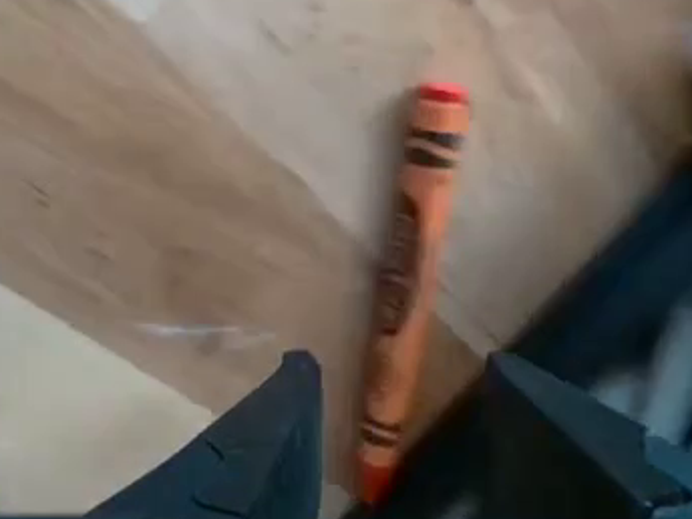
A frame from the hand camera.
viewer distance to the surface at (194, 157): 10.9 cm
the surface at (274, 3) depth from viewpoint: 10.4 cm
true distance the black frame rail at (604, 340) to the orange-red crayon at (405, 288): 4.8 cm
the black frame rail at (604, 340) depth estimate: 14.2 cm
the orange-red crayon at (405, 288) depth estimate: 13.0 cm
the surface at (248, 131) depth: 11.1 cm
